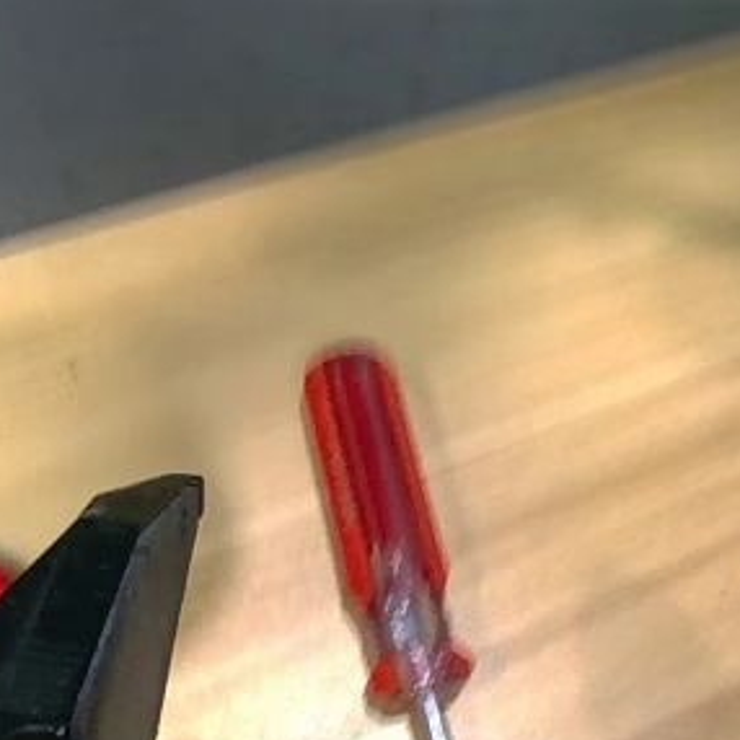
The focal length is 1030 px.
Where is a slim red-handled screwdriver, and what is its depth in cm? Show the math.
Position in the image: (391, 557)
Opposite edges: (360, 610), (443, 592)
Size in the image = sqrt((443 - 360)**2 + (610 - 592)**2) = 85 px
Real size ~ 1.9 cm
Distance from the camera = focal length * real size / size in the image = 1030 * 1.9 / 85 = 23.0 cm
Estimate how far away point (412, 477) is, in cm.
23.6
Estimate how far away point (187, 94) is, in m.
0.23
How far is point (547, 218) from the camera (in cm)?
28.1
